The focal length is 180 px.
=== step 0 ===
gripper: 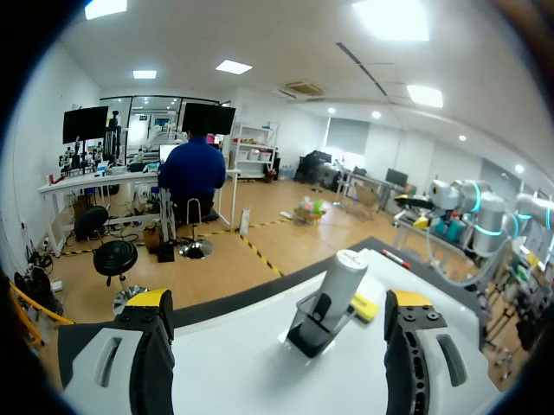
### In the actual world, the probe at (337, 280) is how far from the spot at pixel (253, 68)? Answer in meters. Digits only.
3.85

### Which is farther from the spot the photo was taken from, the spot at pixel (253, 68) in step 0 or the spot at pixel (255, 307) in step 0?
spot at pixel (253, 68) in step 0

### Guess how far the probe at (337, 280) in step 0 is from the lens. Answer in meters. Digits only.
0.21

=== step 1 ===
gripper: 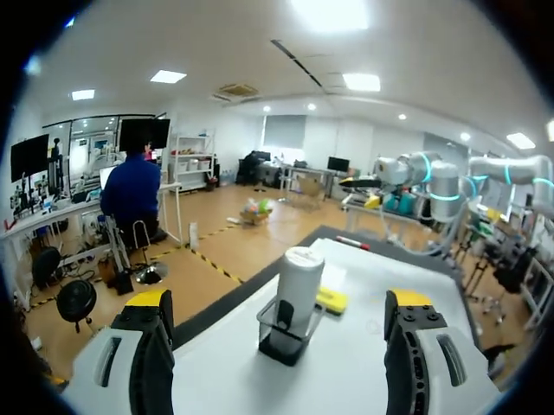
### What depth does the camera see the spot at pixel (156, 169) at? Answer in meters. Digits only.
1.12

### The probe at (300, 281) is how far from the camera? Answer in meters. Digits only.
0.19

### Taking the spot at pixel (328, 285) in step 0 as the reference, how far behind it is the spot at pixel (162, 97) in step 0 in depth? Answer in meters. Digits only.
3.41

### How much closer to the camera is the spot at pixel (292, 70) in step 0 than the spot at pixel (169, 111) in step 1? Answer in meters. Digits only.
0.87

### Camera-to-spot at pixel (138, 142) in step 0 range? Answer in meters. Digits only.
3.71

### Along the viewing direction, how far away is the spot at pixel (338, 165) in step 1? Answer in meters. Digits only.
4.64

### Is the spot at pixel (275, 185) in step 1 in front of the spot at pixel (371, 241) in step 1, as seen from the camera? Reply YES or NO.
NO

